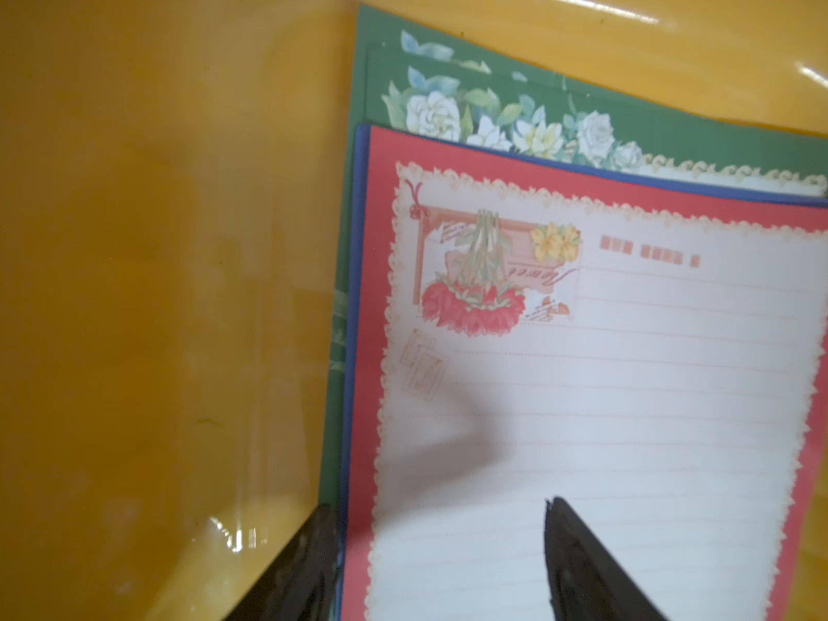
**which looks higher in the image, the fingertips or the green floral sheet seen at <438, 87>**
The green floral sheet seen at <438, 87>.

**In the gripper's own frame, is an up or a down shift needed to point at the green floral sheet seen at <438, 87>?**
up

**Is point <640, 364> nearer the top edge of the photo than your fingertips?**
Yes.

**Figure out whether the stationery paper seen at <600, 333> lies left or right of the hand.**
right

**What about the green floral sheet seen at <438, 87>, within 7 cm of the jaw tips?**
No.

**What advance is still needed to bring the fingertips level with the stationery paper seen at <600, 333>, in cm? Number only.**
3.3

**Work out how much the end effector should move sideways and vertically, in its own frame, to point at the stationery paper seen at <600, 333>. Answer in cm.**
right: 5.0, then up: 3.5

